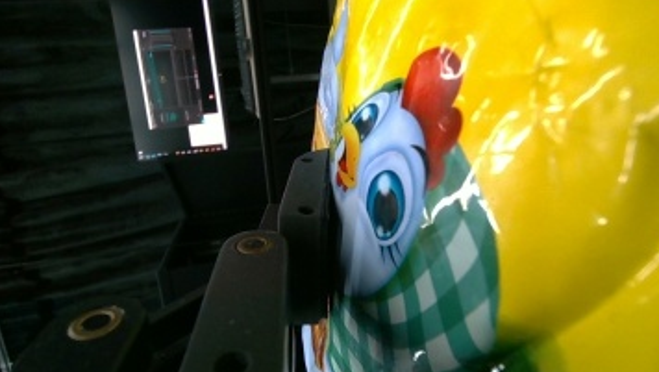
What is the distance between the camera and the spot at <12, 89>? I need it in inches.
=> I'd estimate 81.0 inches.
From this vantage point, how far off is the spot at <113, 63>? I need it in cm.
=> I'd estimate 207.9 centimetres.
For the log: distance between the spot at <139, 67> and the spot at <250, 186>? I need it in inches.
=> Close to 27.4 inches.
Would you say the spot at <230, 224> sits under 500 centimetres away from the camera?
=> yes
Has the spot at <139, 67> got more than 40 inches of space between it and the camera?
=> yes
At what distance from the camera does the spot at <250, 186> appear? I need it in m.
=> The spot at <250, 186> sits about 1.995 metres away.
